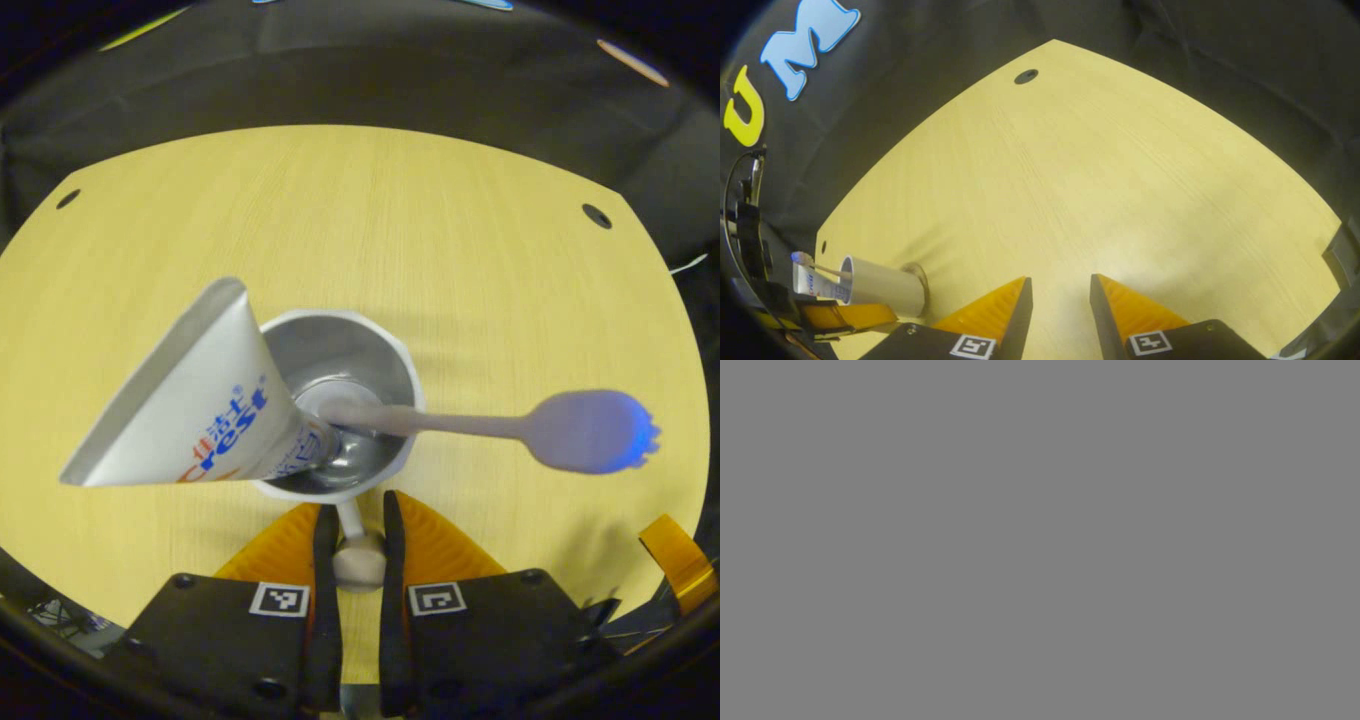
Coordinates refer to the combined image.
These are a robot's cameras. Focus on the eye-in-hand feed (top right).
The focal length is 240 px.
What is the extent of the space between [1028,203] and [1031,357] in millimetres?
211

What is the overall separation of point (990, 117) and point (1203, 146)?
36.7cm

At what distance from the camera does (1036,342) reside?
195 mm

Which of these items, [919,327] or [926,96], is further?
[926,96]

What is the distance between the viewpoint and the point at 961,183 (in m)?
0.371

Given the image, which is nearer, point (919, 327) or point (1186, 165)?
point (919, 327)

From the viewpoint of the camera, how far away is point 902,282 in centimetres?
24.8

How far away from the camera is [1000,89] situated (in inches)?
19.38

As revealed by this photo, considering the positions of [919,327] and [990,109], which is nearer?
[919,327]

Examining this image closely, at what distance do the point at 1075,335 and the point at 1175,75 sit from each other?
2.000ft

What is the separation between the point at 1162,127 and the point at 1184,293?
0.223m

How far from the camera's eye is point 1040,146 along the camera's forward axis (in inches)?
13.29

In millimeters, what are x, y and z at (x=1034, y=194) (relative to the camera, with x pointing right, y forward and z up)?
(-8, 299, -20)

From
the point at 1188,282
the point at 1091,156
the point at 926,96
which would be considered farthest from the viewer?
the point at 926,96

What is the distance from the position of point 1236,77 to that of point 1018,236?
45.6 centimetres

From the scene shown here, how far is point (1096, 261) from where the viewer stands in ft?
0.726

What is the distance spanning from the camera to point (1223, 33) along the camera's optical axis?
0.221 metres

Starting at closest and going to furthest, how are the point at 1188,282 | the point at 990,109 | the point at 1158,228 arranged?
1. the point at 1188,282
2. the point at 1158,228
3. the point at 990,109

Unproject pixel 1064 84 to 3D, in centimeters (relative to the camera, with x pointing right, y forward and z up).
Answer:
(4.2, 40.0, 19.8)

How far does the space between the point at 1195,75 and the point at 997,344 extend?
0.568 m

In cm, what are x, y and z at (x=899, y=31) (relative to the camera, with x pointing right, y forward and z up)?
(-34.4, 38.0, 39.1)

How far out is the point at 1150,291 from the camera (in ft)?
0.591

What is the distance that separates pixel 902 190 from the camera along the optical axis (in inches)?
17.80
